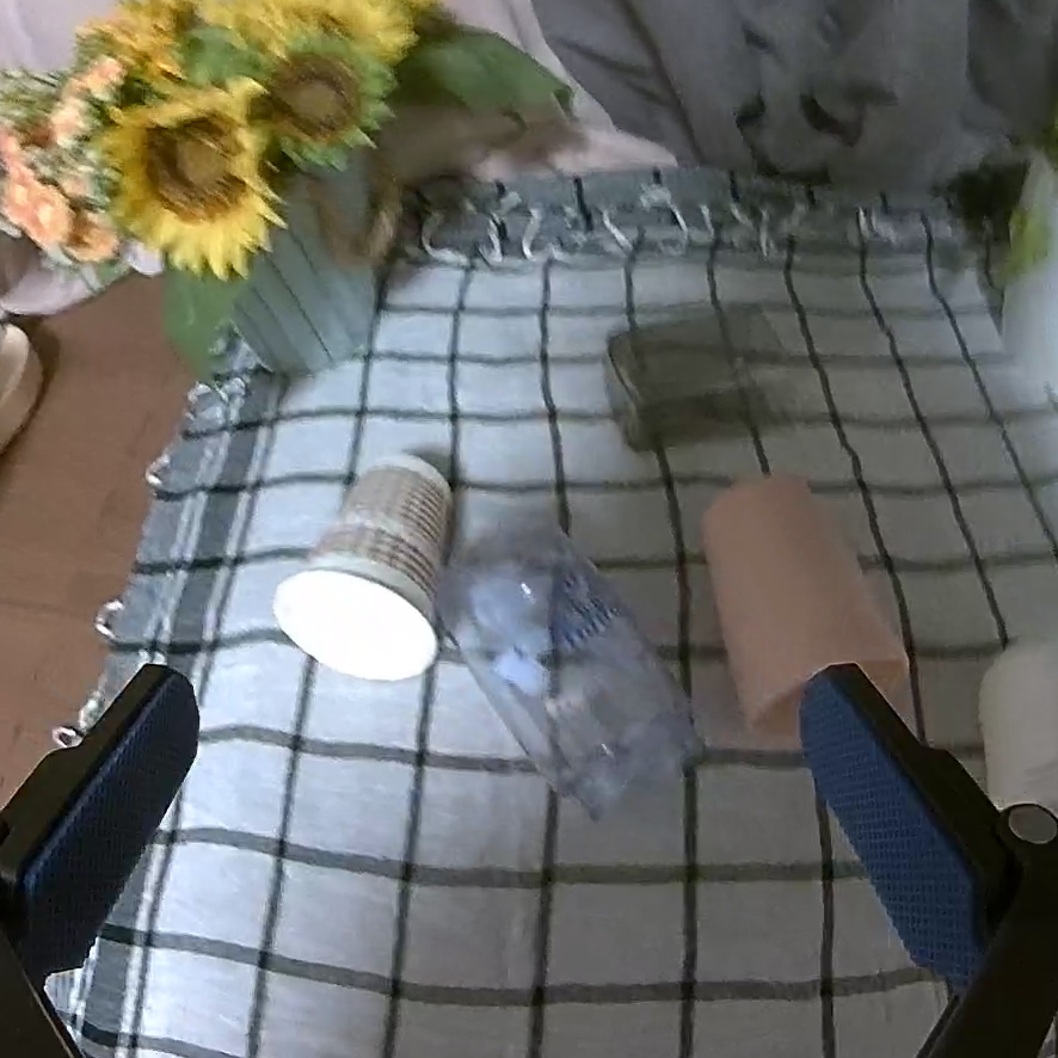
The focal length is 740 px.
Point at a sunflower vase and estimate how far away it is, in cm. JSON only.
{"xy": [257, 210], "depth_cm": 30.4}
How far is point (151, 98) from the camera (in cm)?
28.2
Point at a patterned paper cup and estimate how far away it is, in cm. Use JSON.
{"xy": [370, 570], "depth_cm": 30.1}
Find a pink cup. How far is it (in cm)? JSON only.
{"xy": [793, 592], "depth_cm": 27.7}
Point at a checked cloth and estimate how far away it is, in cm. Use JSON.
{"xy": [506, 903], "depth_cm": 26.6}
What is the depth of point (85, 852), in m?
0.07
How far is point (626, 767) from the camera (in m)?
0.25
